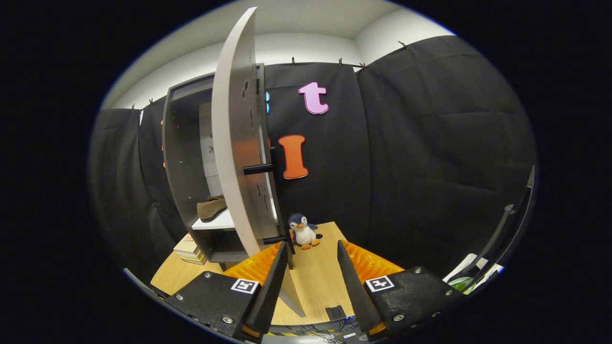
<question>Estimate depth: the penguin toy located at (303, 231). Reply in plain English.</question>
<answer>It's about 767 mm away.</answer>
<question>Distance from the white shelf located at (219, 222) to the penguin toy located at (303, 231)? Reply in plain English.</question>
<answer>Estimated: 435 mm.</answer>
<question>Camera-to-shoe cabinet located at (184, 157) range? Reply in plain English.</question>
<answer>Approximately 467 mm.</answer>
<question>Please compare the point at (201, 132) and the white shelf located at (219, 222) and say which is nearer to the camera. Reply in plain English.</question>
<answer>The closer one is the white shelf located at (219, 222).</answer>
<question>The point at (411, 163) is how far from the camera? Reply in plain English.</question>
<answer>741 mm.</answer>
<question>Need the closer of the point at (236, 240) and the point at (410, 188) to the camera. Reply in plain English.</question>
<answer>I'd say the point at (236, 240).</answer>
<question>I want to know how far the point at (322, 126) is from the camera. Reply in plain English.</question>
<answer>944 mm.</answer>
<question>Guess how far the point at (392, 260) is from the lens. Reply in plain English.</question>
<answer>Around 888 mm.</answer>
